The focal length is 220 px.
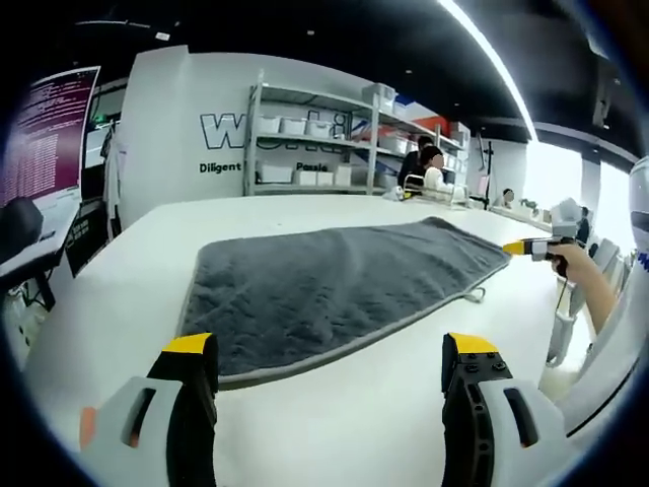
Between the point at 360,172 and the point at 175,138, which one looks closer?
the point at 175,138

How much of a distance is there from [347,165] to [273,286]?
110.26 inches

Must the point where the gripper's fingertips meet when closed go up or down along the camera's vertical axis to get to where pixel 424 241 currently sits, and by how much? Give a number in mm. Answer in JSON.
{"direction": "up", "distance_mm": 54}

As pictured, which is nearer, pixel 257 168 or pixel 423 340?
pixel 423 340

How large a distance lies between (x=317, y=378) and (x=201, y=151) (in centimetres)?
274.5

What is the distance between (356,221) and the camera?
2.106ft

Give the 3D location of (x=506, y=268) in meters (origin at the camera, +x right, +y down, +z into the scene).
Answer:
(0.410, 0.058, 0.364)

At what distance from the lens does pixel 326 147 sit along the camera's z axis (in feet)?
9.558

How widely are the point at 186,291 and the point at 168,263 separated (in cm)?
11.3

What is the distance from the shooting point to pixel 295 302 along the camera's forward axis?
23.0cm

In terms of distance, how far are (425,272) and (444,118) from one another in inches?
220.94

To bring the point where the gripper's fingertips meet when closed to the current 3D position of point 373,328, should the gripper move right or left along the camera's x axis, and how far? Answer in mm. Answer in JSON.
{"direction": "right", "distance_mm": 48}

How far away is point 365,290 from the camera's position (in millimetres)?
265

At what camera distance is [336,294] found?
0.828ft

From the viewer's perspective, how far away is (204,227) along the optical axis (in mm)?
498

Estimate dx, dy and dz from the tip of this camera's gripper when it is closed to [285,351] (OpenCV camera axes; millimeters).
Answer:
(-33, 41, 38)

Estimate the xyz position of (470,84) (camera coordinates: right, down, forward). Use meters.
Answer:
(2.525, -2.816, 2.376)

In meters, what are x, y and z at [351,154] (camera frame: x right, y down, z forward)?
(0.359, -1.358, 3.094)

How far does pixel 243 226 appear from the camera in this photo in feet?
1.718

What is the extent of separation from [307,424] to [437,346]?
0.473 ft

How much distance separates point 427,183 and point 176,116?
8.911ft

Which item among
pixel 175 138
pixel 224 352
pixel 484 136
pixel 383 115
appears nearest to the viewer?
pixel 224 352

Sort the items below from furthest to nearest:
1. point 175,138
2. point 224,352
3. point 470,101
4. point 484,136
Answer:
point 484,136, point 470,101, point 175,138, point 224,352

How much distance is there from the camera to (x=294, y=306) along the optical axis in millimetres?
223

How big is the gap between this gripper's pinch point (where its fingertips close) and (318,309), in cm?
10.0

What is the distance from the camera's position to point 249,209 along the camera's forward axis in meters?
0.724

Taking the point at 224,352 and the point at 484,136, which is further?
the point at 484,136
